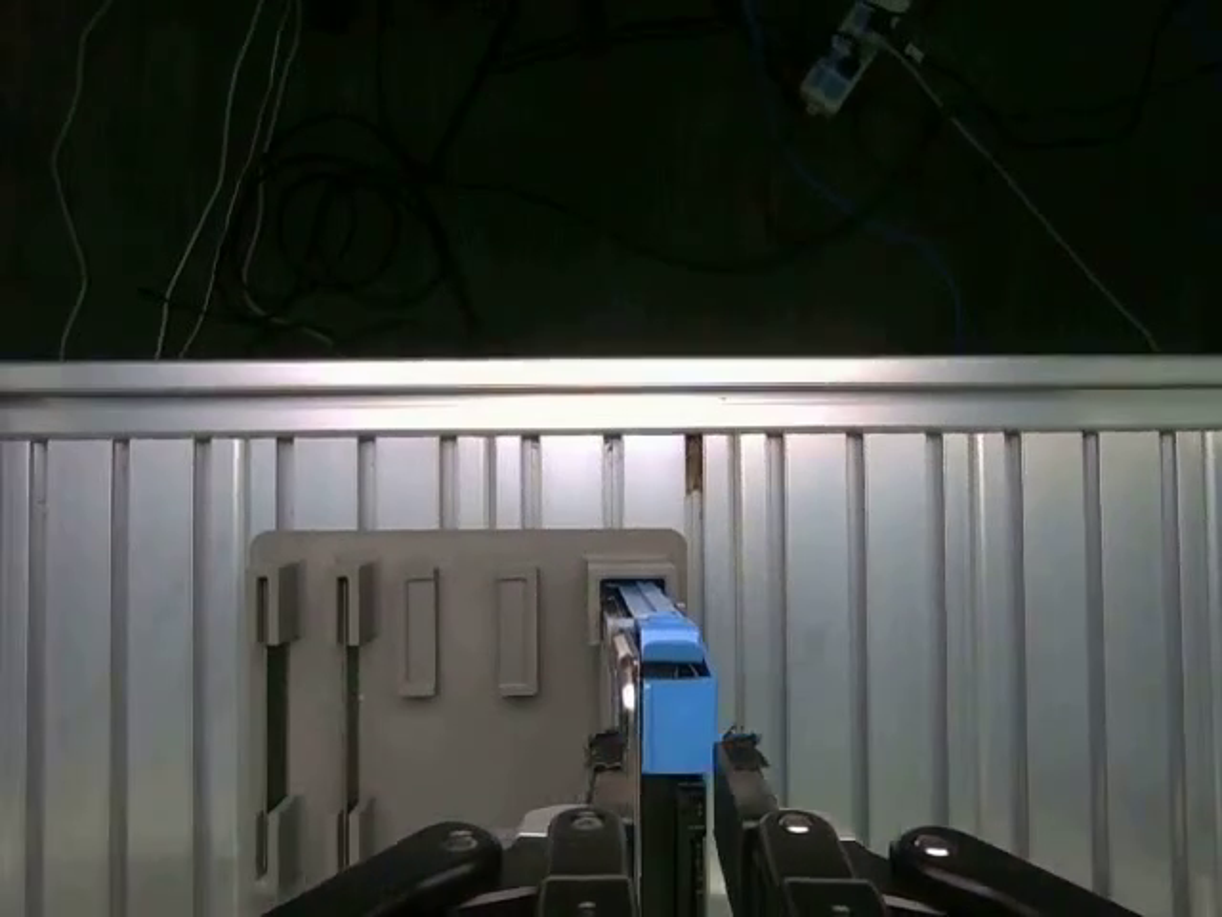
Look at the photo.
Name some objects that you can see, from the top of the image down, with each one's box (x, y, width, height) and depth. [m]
white power strip: [800, 0, 111, 117]; 1.172 m
gray plastic panel: [250, 529, 437, 378]; 0.342 m

